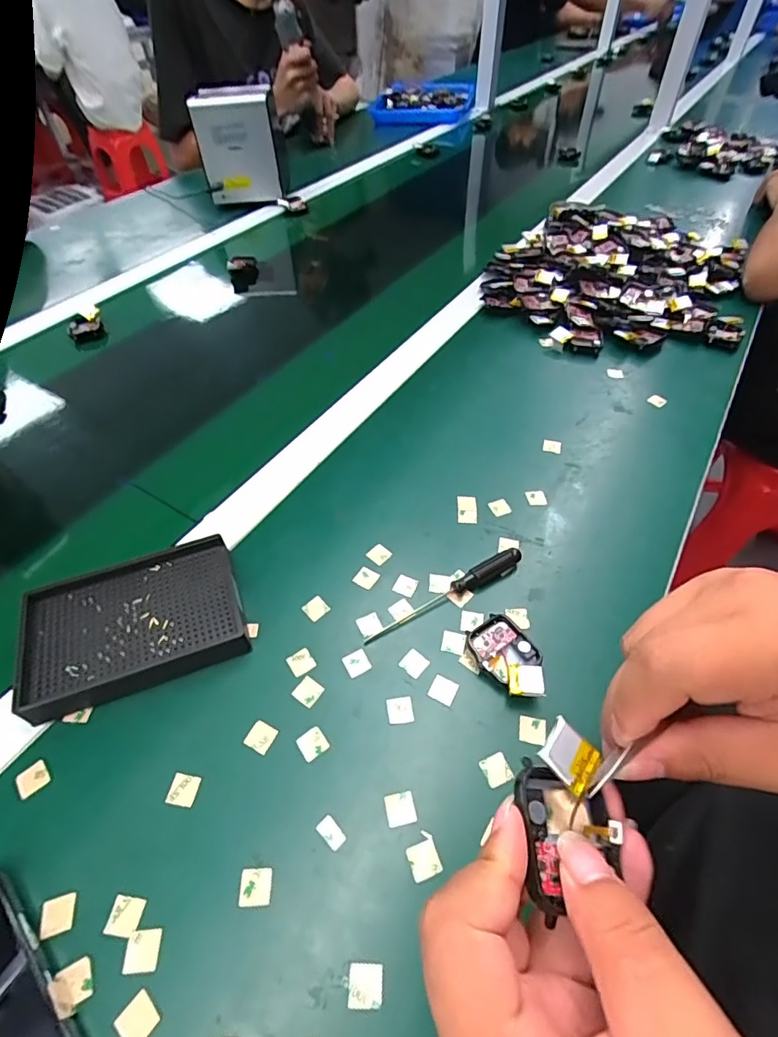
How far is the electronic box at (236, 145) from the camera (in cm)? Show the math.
Edge pixels: (227, 87), (248, 204)
True size across the line of sight ≈ 20.8 cm
Size in the image = √((248 − 227)² + (204 − 87)²) = 119 px
Focal length ≈ 490 px
Distance from the camera = focal length × true size / size in the image = 490 × 20.8 / 119 = 85.6 cm
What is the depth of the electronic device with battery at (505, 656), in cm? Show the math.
Edge pixels: (478, 627), (542, 696)
True size across the line of sight ≈ 6.2 cm
Size in the image = √((542 − 478)² + (696 − 627)²) = 94 px
Distance from the camera = focal length × true size / size in the image = 490 × 6.2 / 94 = 32.3 cm
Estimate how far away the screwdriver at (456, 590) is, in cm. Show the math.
Edge pixels: (363, 643), (521, 554)
True size across the line of sight ≈ 13.0 cm
Size in the image = √((521 − 363)² + (643 − 554)²) = 181 px
Distance from the camera = focal length × true size / size in the image = 490 × 13.0 / 181 = 35.2 cm
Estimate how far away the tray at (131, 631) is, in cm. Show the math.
Edge pixels: (12, 688), (245, 616)
True size across the line of sight ≈ 16.8 cm
Size in the image = √((245 − 12)² + (688 − 616)²) = 244 px
Distance from the camera = focal length × true size / size in the image = 490 × 16.8 / 244 = 33.7 cm
